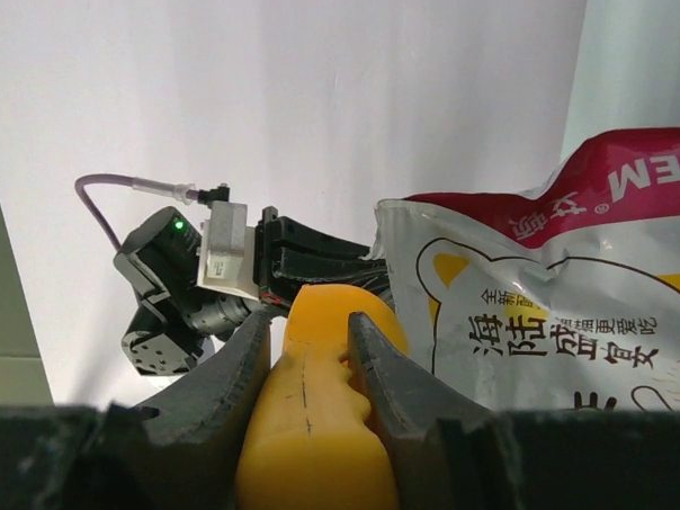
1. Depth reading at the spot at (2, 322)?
115.7cm
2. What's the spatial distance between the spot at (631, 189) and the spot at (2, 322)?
135.4cm
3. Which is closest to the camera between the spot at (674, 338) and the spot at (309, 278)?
the spot at (674, 338)
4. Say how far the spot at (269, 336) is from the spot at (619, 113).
58.3cm
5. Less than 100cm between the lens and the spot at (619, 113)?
yes
